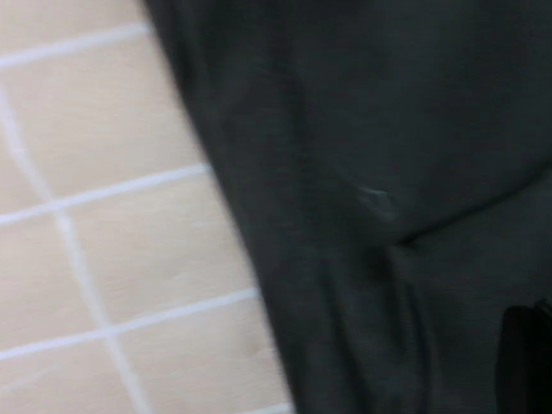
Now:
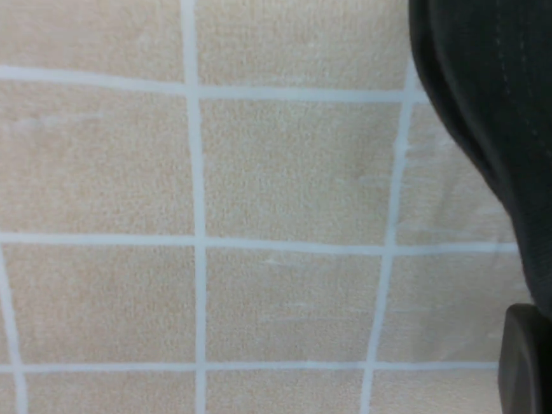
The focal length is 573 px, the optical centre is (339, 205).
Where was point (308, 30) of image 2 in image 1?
[171, 266]
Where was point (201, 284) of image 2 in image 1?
out of view
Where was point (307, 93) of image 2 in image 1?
[188, 308]
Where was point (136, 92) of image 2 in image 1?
[64, 345]
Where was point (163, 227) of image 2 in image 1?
out of view
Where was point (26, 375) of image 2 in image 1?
out of view
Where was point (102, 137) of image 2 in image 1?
[51, 383]
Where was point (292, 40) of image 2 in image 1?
[161, 276]
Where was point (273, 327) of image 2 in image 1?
out of view
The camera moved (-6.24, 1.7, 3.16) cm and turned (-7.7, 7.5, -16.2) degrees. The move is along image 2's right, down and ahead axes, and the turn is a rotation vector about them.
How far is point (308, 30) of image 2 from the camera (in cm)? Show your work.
Match in image 1: (171, 266)
Lens distortion: small
Without the rotation = (171, 266) rotated by (7.7, -7.5, 16.2) degrees = (87, 128)
Shift in x = 87 - 308 = -221 px
Pixels from centre = 87 - 339 = -252 px
Depth = (focal length * move right - pixels from centre * move ahead) / shift = (573 * (-6.24) - (-252) * 3.16) / (-221) = (-3575.52 - (-796.32)) / (-221) = -2779.2 / (-221) = 12.6 cm
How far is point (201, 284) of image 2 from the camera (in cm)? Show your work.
Match in image 1: out of view, so can't triangulate
Depth by eye ≈ 15.2 cm
